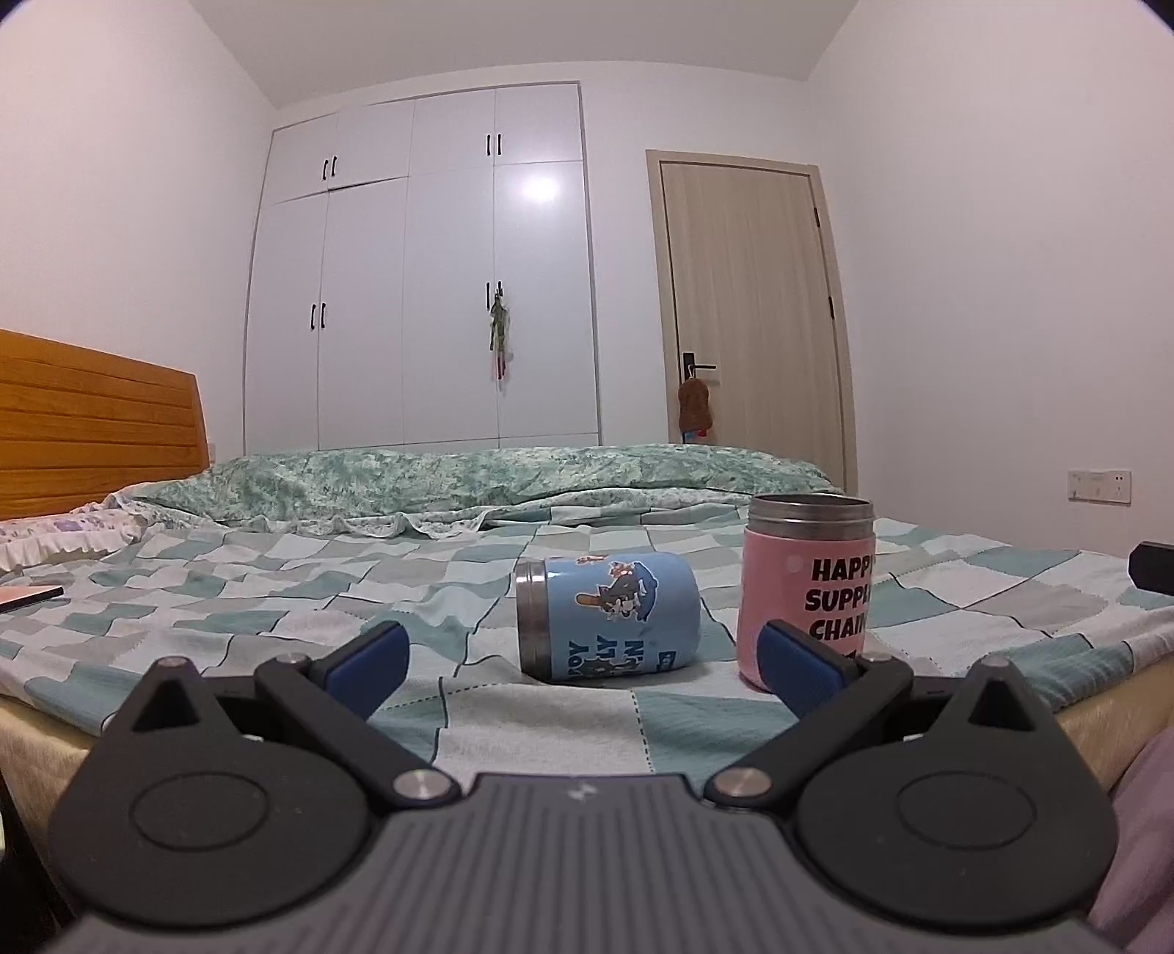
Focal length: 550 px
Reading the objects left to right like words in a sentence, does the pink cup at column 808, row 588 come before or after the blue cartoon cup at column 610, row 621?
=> after
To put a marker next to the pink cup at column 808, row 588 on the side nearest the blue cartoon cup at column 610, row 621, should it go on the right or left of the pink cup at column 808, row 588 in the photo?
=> left
